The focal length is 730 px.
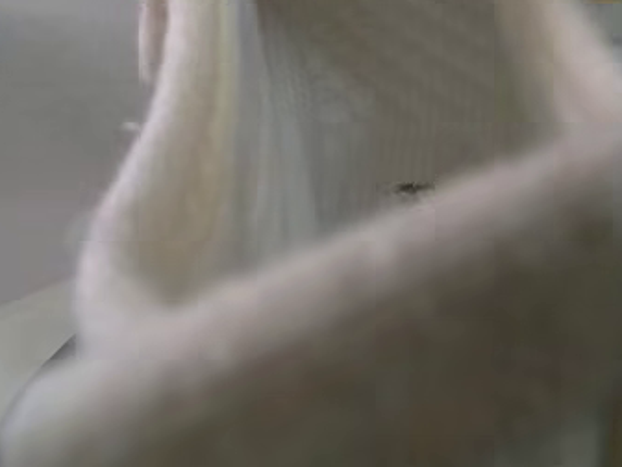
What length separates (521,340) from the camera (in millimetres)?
56

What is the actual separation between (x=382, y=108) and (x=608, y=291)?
0.045m

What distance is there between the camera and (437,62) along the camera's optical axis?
8.9 cm

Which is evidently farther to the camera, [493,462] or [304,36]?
[304,36]

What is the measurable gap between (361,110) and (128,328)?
0.044 m

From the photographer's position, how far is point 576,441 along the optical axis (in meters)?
0.060

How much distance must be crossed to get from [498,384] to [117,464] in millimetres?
30

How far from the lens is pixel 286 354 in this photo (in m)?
0.057

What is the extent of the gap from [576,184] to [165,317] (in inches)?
1.43

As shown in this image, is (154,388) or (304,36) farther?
(304,36)

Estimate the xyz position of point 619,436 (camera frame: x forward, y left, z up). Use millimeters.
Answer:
(60, -26, -17)

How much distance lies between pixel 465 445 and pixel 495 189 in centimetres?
2.1

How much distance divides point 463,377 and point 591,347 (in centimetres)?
1.1

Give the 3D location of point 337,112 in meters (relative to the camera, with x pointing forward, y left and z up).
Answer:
(0.094, -0.004, 0.016)

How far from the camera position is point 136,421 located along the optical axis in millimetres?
57

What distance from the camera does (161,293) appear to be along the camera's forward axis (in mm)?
70

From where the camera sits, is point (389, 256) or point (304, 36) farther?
point (304, 36)

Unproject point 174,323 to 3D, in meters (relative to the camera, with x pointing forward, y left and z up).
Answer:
(0.062, 0.011, -0.007)

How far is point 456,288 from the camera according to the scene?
0.055 metres

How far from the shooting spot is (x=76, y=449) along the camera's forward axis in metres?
0.058

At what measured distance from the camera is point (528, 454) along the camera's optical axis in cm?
5.9
